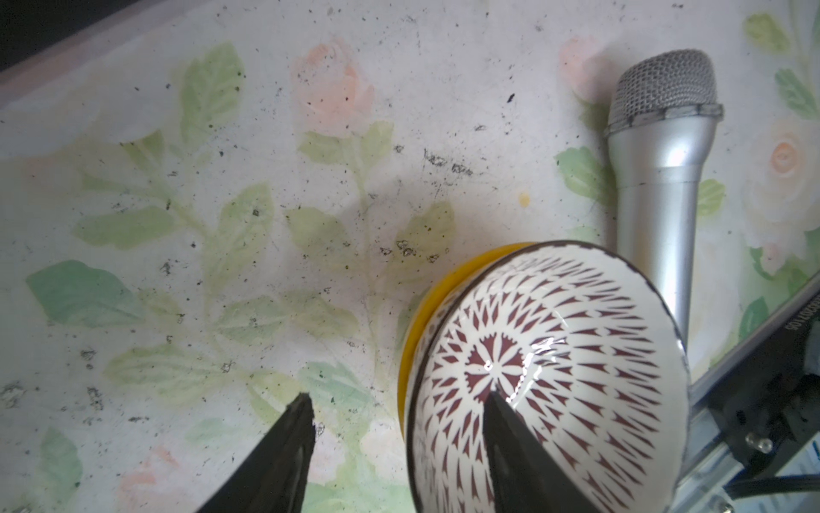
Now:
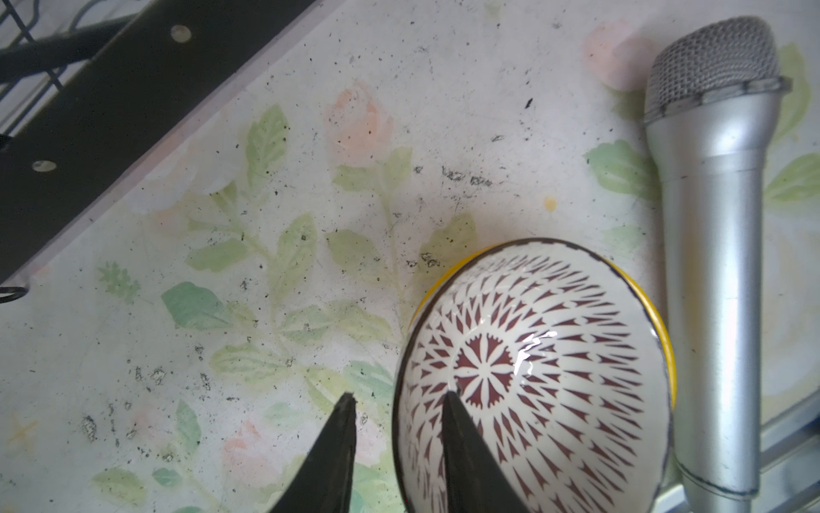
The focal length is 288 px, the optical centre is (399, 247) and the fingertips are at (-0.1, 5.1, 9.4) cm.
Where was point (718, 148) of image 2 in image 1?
[672, 160]
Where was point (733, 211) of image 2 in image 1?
[678, 217]
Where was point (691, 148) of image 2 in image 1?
[651, 157]
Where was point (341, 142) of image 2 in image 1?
[311, 104]
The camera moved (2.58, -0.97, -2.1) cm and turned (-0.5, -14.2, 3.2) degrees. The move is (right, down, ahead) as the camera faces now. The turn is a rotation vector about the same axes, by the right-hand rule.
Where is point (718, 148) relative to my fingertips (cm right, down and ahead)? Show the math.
Same point in image 1: (672, 160)
Lens distortion: small
Without the rotation = (672, 160) rotated by (0.5, 14.2, -3.2) degrees = (847, 103)
Shift in x = 847 - 718 = 129 px
Pixels from centre = 847 - 399 = 448 px
Depth = (focal length * move right - pixels from centre * move ahead) / shift = (288 * 2.58 - 448 * (-2.1)) / 129 = (743.04 - (-940.8)) / 129 = 1683.84 / 129 = 13.1 cm
Right of the camera ≈ 14.6 cm
Down from the camera ≈ -4.2 cm
From the fingertips = (right, down, depth) - fingertips = (14.6, -4.2, 13.1) - (-0.1, 5.1, 9.4) = (14.7, -9.3, 3.7) cm
Is that point where the fingertips would close? no
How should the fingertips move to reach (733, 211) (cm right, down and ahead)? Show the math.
Same point in image 1: (678, 217)
Lens distortion: small
Without the rotation = (678, 217) rotated by (0.5, 14.2, -3.2) degrees = (862, 179)
Shift in x = 862 - 733 = 129 px
Pixels from centre = 862 - 399 = 463 px
Depth = (focal length * move right - pixels from centre * move ahead) / shift = (288 * 2.58 - 463 * (-2.1)) / 129 = (743.04 - (-972.3)) / 129 = 1715.34 / 129 = 13.3 cm
Right of the camera ≈ 15.5 cm
Down from the camera ≈ -1.5 cm
From the fingertips = (right, down, depth) - fingertips = (15.5, -1.5, 13.3) - (-0.1, 5.1, 9.4) = (15.6, -6.6, 3.9) cm
Is that point where the fingertips would close? no
